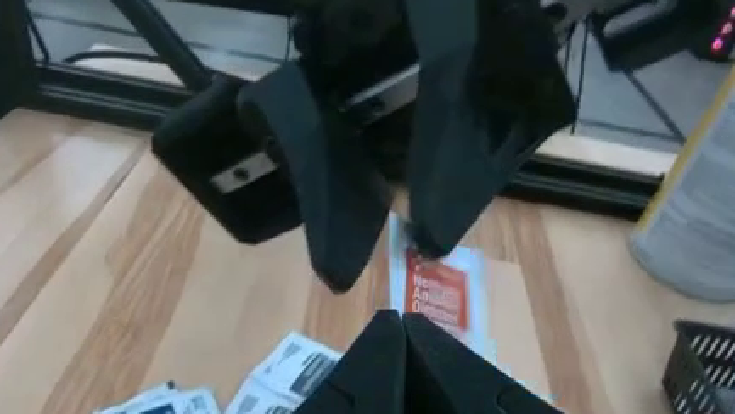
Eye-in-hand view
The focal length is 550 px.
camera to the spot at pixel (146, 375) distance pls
Approximately 33 cm.
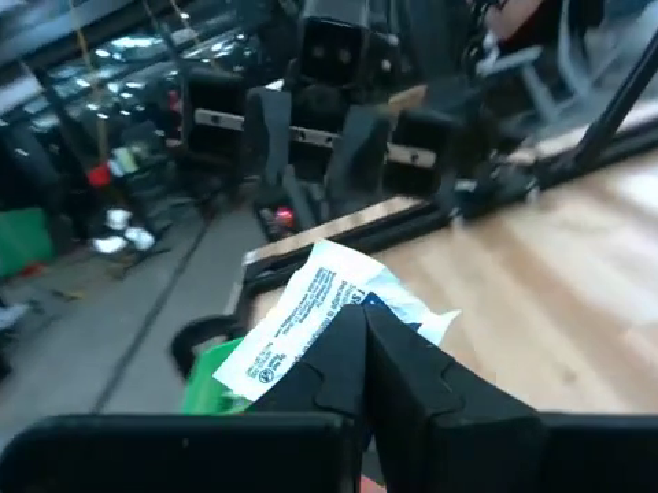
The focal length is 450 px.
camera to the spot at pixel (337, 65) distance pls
Approximately 30 cm.
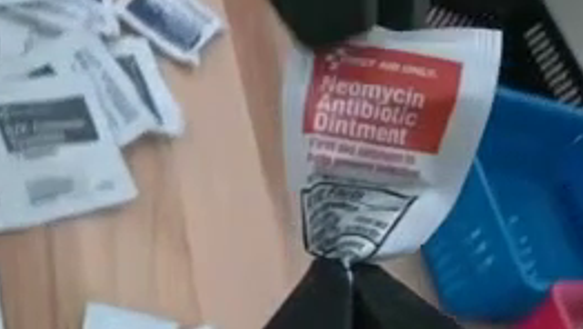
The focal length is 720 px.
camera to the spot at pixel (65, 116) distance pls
Approximately 28 cm.
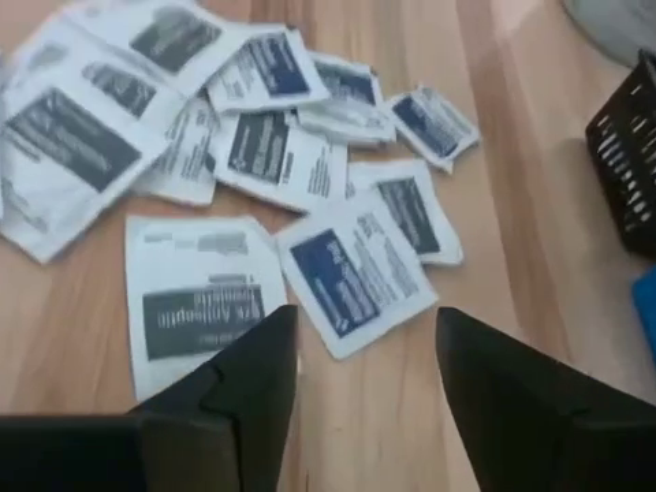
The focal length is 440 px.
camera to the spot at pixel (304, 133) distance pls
Approximately 18 cm.
